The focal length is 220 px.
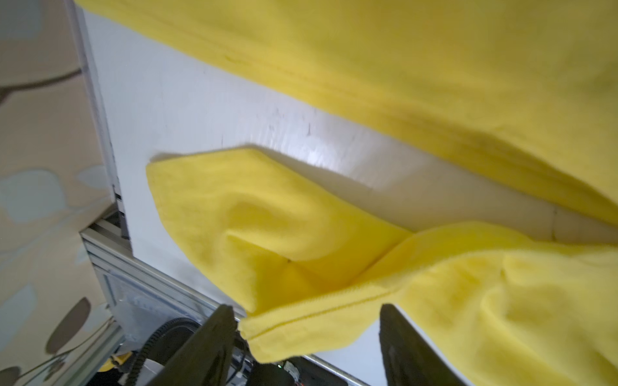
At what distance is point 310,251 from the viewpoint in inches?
6.46

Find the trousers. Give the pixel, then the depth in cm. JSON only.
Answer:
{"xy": [300, 315], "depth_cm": 14.2}

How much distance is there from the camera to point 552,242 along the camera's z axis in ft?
0.425

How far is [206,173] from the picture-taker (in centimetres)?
17.0

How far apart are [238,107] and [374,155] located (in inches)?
3.64

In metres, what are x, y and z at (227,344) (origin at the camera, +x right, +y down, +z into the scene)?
(-0.033, 0.057, 0.086)

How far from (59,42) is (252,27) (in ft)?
0.705

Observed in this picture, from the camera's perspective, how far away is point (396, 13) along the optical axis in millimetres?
97

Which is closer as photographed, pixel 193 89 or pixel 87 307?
pixel 193 89

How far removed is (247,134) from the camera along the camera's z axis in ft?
0.493

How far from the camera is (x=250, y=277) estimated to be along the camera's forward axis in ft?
0.553

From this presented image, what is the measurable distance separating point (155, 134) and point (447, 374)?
0.712 ft

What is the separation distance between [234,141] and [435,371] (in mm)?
154

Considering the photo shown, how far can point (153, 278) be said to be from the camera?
0.305 metres

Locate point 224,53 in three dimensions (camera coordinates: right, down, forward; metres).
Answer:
(-0.049, -0.075, 0.125)

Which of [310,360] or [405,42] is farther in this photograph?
[310,360]

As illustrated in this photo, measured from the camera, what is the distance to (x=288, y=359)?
0.296m

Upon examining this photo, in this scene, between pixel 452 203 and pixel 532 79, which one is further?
pixel 452 203
